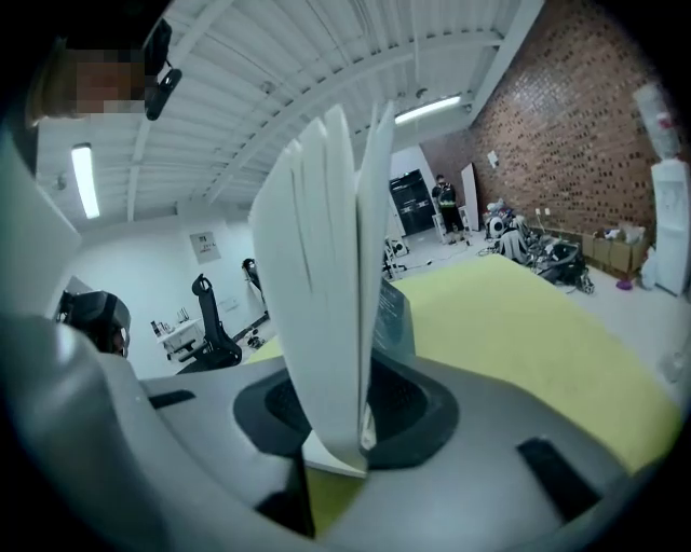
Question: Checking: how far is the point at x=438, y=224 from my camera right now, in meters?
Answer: I'd estimate 3.628 meters.

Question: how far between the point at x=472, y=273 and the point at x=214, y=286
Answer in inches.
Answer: About 136.8 inches, straight-line.

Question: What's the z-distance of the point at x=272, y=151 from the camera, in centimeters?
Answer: Around 230.7 centimeters.

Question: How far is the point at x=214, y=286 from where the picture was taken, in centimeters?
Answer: Roughly 248.2 centimeters.

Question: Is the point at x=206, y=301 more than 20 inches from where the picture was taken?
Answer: yep

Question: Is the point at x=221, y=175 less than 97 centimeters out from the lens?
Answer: nope

